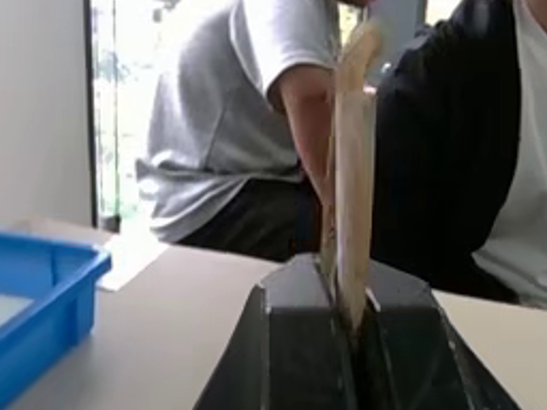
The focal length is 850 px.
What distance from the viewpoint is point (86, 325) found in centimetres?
60.7

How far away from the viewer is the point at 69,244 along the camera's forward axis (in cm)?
62.4

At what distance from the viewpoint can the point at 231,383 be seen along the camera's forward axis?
7.2 centimetres

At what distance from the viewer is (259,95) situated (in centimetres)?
140.7

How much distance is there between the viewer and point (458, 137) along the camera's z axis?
937mm

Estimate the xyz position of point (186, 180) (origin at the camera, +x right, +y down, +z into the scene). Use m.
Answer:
(-0.156, -0.043, 1.526)

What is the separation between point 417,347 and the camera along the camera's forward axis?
72mm

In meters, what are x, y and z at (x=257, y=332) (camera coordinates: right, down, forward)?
(-0.001, 0.011, 0.075)

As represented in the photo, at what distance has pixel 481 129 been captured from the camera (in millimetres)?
931

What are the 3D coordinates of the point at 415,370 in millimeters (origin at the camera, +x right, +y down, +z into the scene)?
(12, 14, 69)

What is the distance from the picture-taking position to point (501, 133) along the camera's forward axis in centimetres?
93.6

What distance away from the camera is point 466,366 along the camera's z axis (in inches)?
2.79
